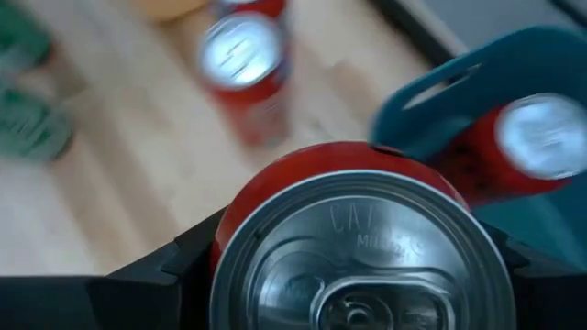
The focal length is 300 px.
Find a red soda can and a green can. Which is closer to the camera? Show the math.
Red soda can: at (516, 156), depth ≈ 19.0 cm
Green can: at (35, 125), depth ≈ 26.9 cm
Comparison: 19.0 < 26.9
Closer to the camera: red soda can
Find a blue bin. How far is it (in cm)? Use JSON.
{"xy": [533, 63], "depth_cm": 22.5}
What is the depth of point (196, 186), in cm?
30.5
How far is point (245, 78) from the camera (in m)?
0.20
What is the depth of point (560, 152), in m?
0.18
